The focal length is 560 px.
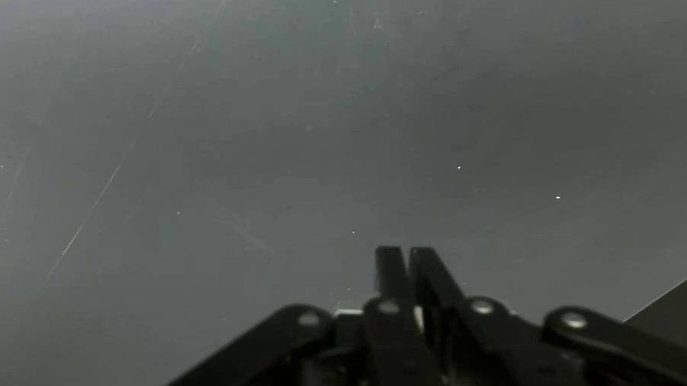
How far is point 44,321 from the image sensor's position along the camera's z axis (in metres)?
0.481

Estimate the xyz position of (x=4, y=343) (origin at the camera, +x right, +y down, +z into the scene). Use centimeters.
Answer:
(-31.7, 14.1, 49.7)

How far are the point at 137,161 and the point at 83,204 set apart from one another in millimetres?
62

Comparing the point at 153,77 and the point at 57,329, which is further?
the point at 57,329

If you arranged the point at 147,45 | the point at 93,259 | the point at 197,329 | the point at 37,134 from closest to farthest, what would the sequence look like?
the point at 147,45, the point at 37,134, the point at 93,259, the point at 197,329

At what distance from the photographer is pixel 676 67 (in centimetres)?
35.0

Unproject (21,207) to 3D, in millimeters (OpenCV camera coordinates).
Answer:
(-249, 11, 415)

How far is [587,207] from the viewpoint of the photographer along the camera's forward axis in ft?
1.312

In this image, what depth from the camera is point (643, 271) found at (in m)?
0.425

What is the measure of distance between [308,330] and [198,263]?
13.48 inches

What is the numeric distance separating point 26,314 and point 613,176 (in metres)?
0.487

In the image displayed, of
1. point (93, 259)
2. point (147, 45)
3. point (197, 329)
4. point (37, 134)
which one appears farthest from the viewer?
point (197, 329)

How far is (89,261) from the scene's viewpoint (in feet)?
1.449

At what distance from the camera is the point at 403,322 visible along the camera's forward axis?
12.1 cm

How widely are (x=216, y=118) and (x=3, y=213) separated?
197mm

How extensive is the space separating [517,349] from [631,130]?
12.31 inches

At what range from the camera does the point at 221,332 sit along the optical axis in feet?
1.571

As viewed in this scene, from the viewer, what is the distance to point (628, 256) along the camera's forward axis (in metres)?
0.420

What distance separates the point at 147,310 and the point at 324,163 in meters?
0.213

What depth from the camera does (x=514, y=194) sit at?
0.396 metres

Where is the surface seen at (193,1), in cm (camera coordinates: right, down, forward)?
(-9.0, -11.4, 33.3)

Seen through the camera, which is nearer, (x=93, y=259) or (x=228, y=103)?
(x=228, y=103)

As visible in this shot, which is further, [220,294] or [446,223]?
[220,294]
